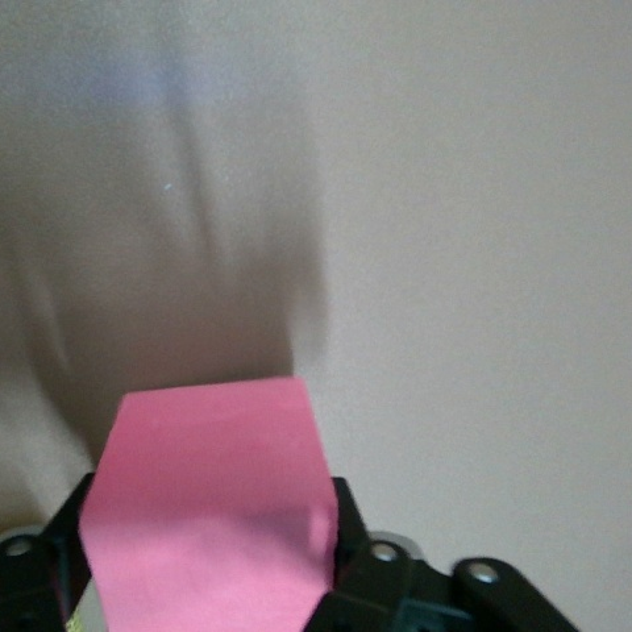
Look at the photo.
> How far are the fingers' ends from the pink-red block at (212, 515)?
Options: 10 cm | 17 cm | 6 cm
6 cm
